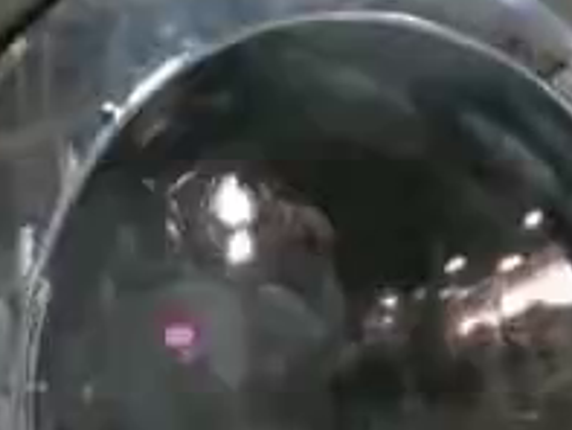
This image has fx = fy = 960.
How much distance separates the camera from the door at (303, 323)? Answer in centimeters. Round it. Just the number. 54
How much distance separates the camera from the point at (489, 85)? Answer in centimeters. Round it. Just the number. 59
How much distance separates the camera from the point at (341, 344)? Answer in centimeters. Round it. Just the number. 54
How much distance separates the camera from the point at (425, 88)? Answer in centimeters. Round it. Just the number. 58
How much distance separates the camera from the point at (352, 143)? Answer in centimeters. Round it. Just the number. 58
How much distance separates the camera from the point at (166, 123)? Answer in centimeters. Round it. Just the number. 52
